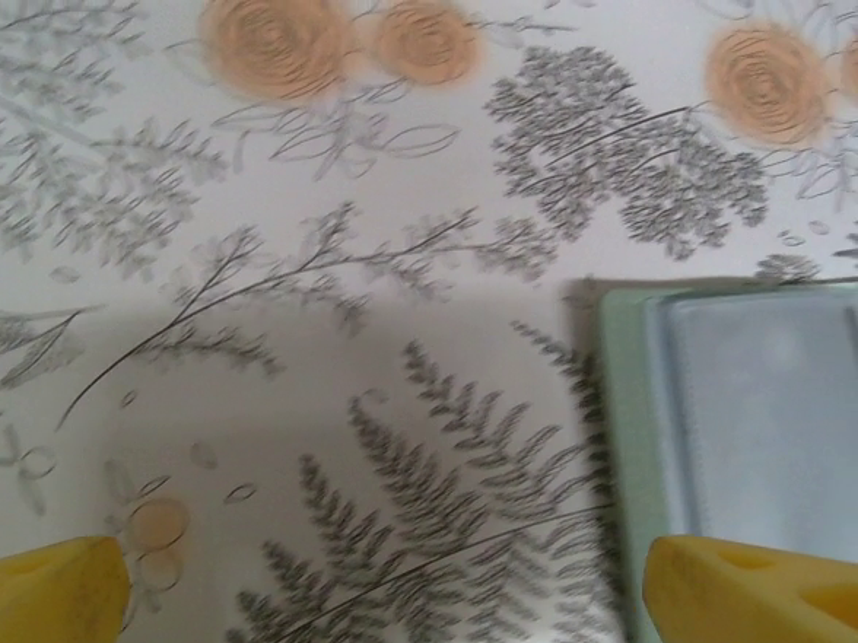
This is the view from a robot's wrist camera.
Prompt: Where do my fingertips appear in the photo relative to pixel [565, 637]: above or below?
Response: above

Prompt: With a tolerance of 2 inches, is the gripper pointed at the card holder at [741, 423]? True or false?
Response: false

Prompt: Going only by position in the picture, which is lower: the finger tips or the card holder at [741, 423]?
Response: the finger tips

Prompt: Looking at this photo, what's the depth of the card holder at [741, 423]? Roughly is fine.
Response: 6 inches

